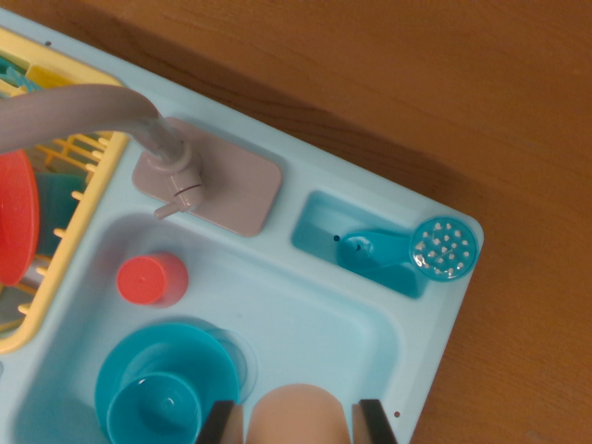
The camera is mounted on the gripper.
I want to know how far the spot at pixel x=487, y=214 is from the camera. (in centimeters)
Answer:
It's 46.8 cm away.
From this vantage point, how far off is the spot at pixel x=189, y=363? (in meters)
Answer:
Depth: 0.394 m.
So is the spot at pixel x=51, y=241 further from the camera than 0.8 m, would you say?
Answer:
nope
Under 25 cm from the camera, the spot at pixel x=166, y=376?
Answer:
nope
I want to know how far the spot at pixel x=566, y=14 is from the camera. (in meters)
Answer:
Roughly 0.479 m.
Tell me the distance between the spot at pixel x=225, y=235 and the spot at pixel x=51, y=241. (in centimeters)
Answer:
My estimate is 10.9 cm.
